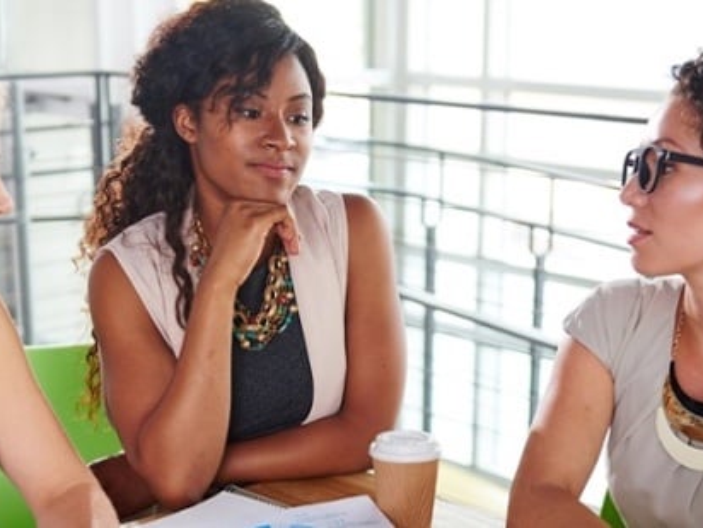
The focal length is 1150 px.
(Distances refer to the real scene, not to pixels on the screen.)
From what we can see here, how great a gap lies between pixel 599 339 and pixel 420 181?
4.56 m

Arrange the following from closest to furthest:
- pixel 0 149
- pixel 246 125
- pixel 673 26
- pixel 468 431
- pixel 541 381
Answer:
pixel 0 149 → pixel 246 125 → pixel 541 381 → pixel 468 431 → pixel 673 26

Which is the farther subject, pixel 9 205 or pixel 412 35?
pixel 412 35

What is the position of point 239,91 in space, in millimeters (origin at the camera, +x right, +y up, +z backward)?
(-138, 213, -1416)

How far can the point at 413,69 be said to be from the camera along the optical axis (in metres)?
6.04

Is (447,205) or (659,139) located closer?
(659,139)

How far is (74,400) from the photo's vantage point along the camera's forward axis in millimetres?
1613

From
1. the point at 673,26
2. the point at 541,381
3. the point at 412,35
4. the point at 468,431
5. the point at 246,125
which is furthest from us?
the point at 412,35

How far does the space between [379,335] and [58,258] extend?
3.14 m

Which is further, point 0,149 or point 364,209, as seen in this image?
point 364,209

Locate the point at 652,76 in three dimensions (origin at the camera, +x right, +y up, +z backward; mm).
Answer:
(1355, 845, -5178)

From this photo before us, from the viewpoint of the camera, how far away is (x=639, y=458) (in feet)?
4.00

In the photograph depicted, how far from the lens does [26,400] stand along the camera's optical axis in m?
1.17

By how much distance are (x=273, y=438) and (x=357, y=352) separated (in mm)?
183

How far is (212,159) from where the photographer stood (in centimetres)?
146

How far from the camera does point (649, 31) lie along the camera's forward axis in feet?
16.9

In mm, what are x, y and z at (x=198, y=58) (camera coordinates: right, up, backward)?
(-191, 256, -1431)

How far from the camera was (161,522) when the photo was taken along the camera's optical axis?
43.2 inches

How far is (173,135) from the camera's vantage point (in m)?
1.52

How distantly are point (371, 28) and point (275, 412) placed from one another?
4.84 metres

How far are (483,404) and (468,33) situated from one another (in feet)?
8.39

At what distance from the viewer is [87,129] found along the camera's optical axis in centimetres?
466

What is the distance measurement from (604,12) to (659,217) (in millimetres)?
4373
